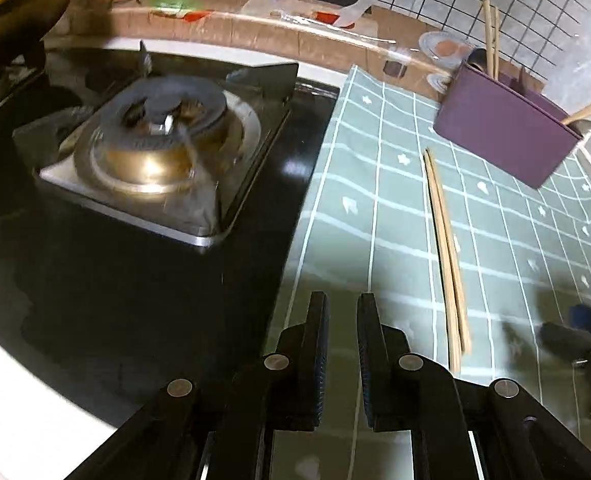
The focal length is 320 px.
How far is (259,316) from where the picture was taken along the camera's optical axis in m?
0.183

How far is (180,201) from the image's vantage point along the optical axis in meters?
0.216

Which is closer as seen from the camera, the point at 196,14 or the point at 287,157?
the point at 287,157

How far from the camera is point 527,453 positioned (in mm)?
36

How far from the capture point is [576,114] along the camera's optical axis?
268 millimetres

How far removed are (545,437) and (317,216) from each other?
20.4 cm

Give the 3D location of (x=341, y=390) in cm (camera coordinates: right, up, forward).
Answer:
(2.3, -8.5, 16.1)

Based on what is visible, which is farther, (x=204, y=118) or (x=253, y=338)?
(x=204, y=118)

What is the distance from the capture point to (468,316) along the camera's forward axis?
20.3cm

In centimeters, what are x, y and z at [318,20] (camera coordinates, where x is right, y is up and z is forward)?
(2.4, 31.7, 37.7)

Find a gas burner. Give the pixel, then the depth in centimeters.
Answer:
(160,129), 23.2 centimeters

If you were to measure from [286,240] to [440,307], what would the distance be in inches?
4.72

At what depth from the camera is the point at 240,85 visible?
0.270 meters

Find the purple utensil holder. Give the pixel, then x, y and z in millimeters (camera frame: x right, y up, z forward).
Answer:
(502, 129), at (251, 134, 307)

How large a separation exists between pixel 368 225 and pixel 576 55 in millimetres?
463

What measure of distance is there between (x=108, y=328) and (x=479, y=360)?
24.3 cm

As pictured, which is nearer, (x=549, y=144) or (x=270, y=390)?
(x=270, y=390)

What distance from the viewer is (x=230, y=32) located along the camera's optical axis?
405 millimetres

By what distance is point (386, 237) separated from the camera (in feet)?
0.784

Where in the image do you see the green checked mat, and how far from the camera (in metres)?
(390, 206), 0.261 metres
